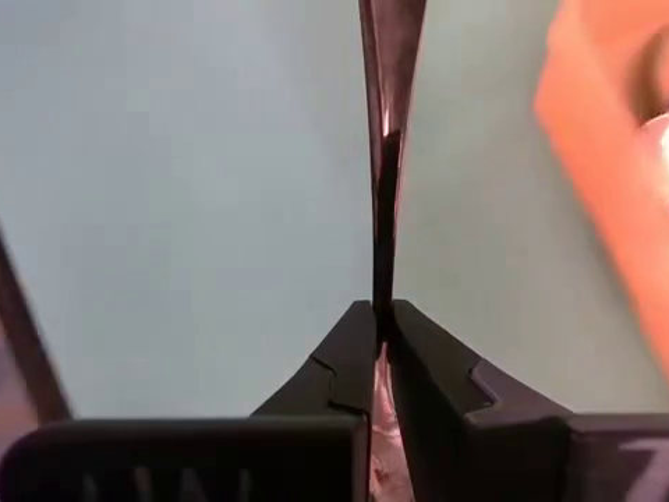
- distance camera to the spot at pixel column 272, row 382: 0.207 metres
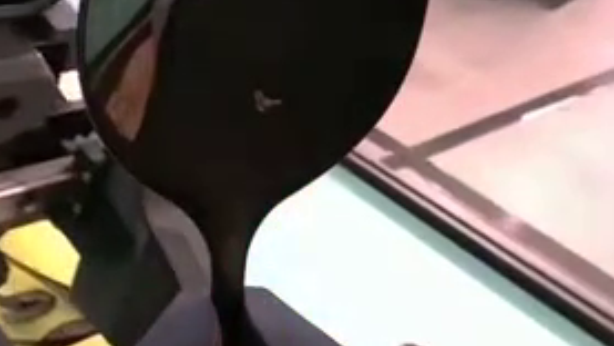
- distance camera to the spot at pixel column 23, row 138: 0.147 metres
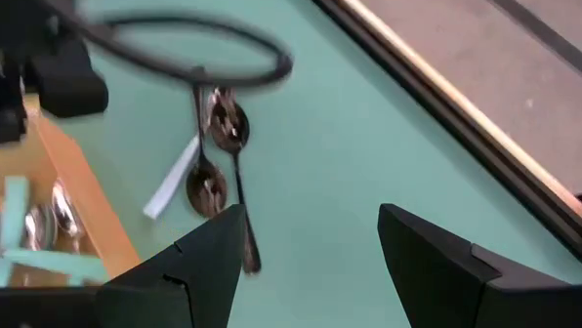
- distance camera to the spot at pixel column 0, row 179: 0.321 metres
